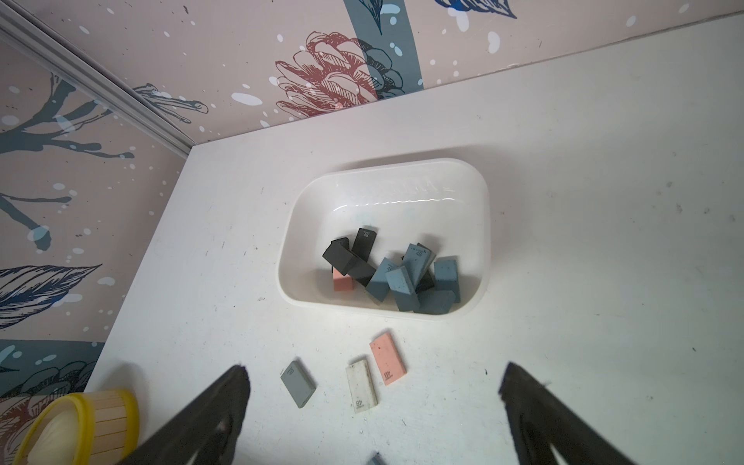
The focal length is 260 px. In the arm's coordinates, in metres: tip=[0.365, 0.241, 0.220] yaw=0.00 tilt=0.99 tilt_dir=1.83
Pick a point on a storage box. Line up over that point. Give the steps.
Storage box: pixel (402, 177)
Spot straight below the gripper: (448, 376)
Gap right in the picture ≈ -0.023 m
Gap up in the picture ≈ 0.204 m
Picture right, in the arm's axes = (cos(yaw), sin(yaw)) = (cos(0.00), sin(0.00)) = (1.000, 0.000)
Picture up, in the arm's axes = (-sin(yaw), cos(yaw)) = (0.000, 1.000)
Move = gap right · picture right + gap up · picture up = -0.023 · (1.000, 0.000) + 0.204 · (0.000, 1.000) = (-0.023, 0.204) m
New position = tip + move = (0.365, 0.241) + (-0.023, 0.204) = (0.342, 0.445) m
Distance to move = √((-0.023)² + 0.204²) = 0.205 m
Lined up before moving (within 0.02 m)? 0.205 ≥ 0.02, so no
